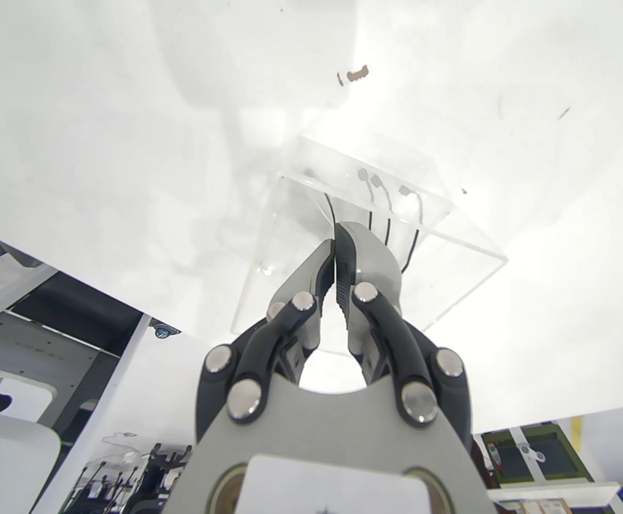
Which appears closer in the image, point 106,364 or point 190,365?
point 106,364

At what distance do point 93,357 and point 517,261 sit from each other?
0.807 m

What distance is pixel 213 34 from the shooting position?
3.07 inches

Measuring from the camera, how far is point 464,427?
5.8cm

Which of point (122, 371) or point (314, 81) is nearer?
point (314, 81)

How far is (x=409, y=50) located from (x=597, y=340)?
0.293 meters

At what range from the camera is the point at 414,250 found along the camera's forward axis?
0.136 metres

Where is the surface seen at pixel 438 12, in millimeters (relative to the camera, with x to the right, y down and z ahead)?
(43, -83, 67)

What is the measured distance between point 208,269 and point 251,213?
5.5cm

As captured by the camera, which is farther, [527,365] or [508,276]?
[527,365]

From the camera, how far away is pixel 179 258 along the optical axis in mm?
152

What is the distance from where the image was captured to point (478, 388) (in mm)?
264

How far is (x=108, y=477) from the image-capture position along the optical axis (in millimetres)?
3454

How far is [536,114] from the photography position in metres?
0.083

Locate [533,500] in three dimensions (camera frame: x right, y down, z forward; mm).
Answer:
(1203, 1305, 1227)

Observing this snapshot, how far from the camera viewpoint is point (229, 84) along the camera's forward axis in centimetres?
8.8

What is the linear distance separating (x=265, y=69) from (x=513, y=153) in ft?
0.375

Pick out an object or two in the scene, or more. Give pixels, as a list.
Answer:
- thin black zip tie (330, 204)
- clear box (448, 272)
